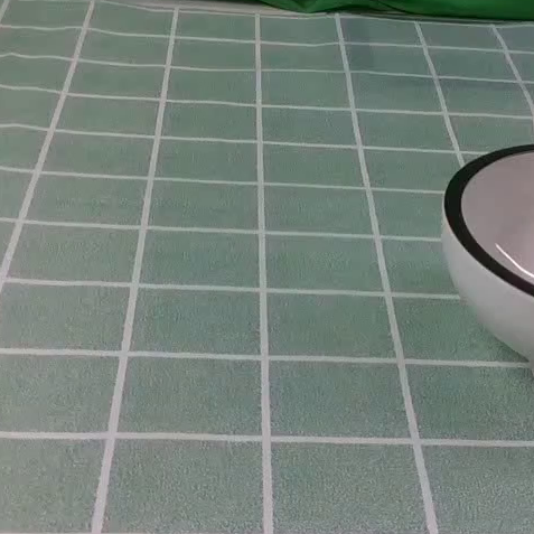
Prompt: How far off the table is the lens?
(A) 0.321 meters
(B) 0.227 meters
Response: B

